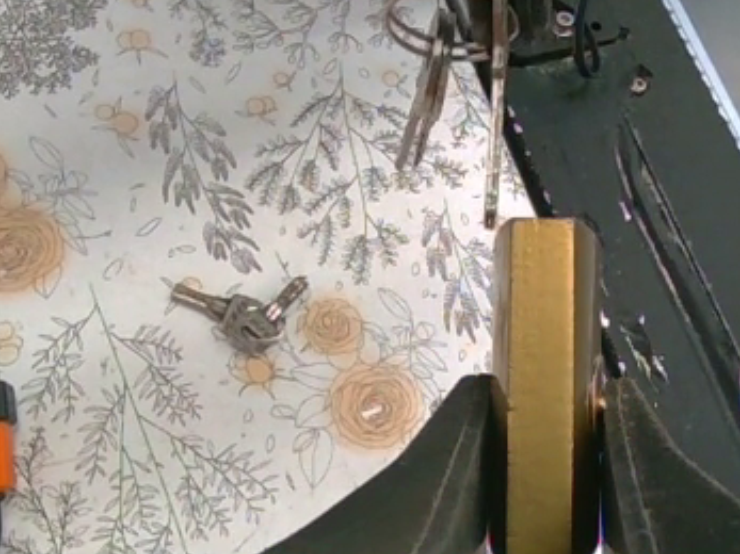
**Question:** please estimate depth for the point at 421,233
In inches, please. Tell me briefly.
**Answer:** The point at 421,233 lies at roughly 17.8 inches from the camera.

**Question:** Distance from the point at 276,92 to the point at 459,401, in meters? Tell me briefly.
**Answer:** The point at 459,401 and the point at 276,92 sit about 0.369 meters from each other.

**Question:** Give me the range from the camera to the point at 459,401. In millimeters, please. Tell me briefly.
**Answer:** In camera coordinates, the point at 459,401 has a depth of 130 millimeters.

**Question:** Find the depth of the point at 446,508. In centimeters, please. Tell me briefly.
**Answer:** The distance from the camera to the point at 446,508 is 9.2 centimeters.

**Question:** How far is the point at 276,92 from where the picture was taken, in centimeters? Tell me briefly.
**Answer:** The z-distance from the camera to the point at 276,92 is 47.8 centimeters.

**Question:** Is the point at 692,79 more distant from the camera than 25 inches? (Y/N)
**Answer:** N

